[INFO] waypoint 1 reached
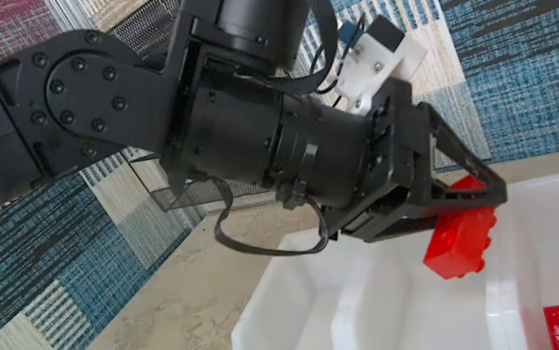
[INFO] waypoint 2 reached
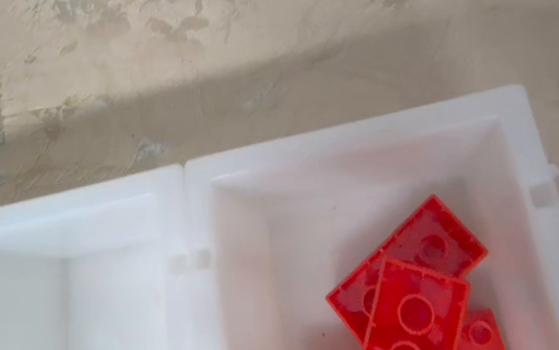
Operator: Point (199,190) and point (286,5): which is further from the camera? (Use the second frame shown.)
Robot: Point (286,5) is more distant.
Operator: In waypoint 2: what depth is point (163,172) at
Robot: About 16.6cm from the camera.
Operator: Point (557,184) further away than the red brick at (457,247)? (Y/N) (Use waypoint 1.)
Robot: Y
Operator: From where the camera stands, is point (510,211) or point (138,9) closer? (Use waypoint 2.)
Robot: I'd say point (510,211).
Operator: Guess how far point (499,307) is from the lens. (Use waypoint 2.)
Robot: Close to 18.6cm.
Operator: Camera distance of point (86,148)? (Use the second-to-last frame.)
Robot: Its depth is about 21.5cm.
